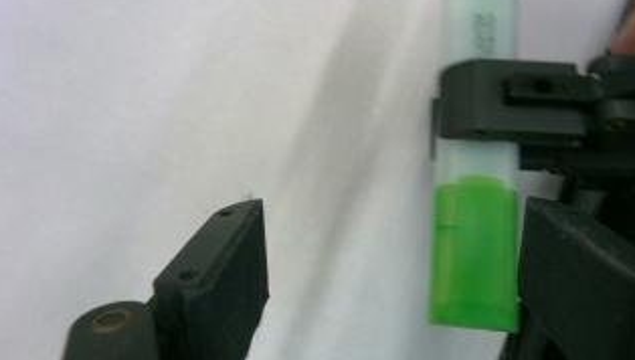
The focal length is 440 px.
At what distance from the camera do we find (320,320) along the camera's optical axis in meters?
0.184

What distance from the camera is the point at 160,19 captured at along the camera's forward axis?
19.8cm

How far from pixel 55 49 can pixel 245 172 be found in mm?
92

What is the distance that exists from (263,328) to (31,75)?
0.456ft

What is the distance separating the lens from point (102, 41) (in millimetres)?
195

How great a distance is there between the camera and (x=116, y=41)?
195 mm

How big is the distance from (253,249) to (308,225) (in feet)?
0.303

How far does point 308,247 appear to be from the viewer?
188 millimetres

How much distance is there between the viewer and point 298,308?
0.184 meters

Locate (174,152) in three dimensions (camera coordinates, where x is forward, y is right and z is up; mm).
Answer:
(190, -59, 11)

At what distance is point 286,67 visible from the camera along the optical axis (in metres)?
0.201

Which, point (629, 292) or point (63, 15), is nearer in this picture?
point (629, 292)

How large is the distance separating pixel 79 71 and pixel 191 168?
6.0 centimetres

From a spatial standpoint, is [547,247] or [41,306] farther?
[41,306]

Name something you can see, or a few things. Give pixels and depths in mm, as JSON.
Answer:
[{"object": "green highlighter", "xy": [476, 199], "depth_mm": 141}, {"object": "cap", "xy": [476, 253], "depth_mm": 134}]

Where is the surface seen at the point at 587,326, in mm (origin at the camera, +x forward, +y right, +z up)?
(72, 48, -26)

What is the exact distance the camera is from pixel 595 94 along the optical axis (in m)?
0.119
